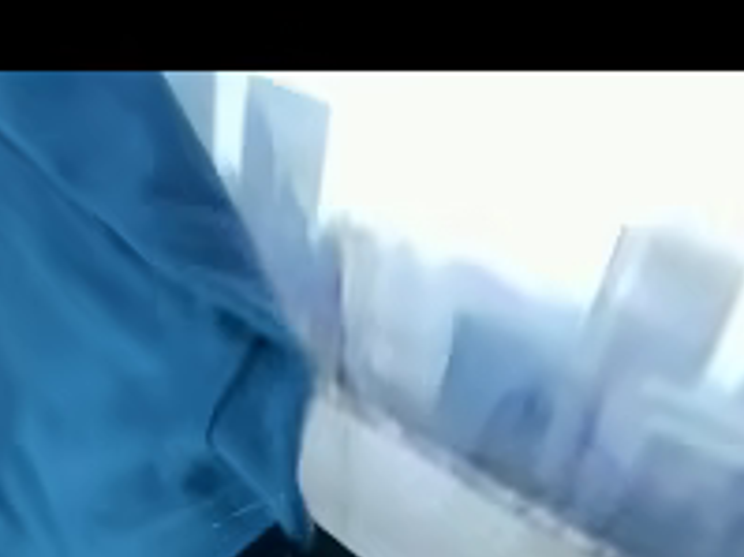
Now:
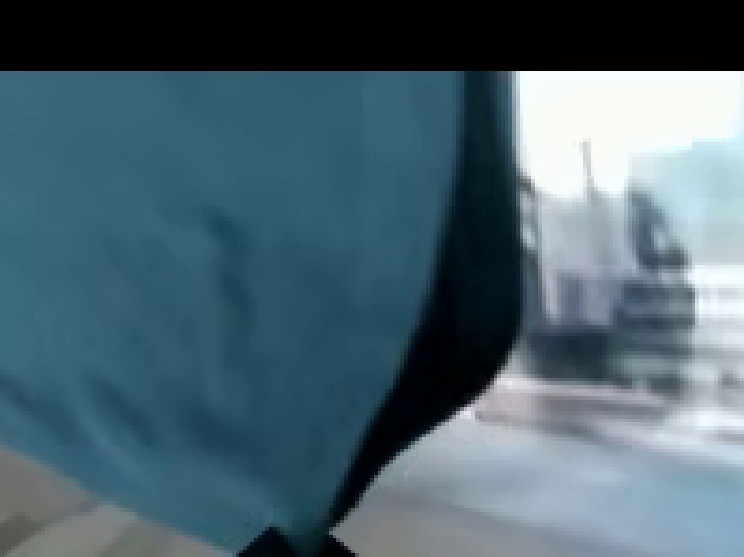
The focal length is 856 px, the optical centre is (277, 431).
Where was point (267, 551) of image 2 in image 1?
on the gripper
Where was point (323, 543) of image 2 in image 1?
on the gripper
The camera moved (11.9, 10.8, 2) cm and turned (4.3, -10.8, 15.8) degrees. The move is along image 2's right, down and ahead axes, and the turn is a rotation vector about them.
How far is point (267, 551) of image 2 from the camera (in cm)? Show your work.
Match in image 1: it moves with the camera, so can't triangulate
Estimated depth: about 14.7 cm
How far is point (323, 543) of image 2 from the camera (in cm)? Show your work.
Match in image 1: it moves with the camera, so can't triangulate
Estimated depth: about 15.0 cm
